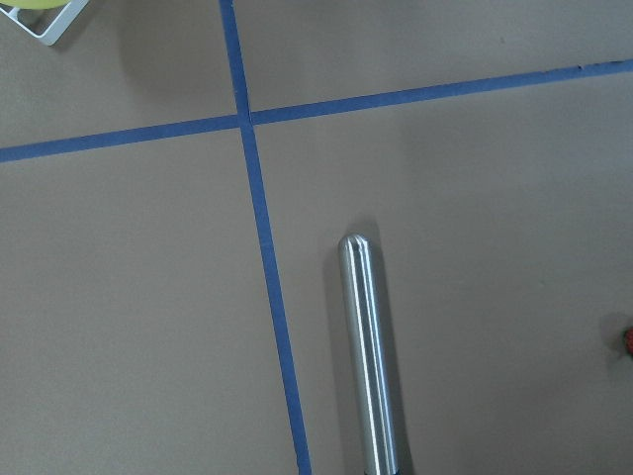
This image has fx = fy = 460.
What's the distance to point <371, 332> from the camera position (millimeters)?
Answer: about 336 millimeters
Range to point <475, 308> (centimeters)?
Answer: about 35.6 centimeters
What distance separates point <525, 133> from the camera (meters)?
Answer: about 0.357 meters
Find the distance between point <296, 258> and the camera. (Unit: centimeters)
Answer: about 34.4 centimeters
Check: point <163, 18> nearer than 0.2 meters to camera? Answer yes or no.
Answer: no
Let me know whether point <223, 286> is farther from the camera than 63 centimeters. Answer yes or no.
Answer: no
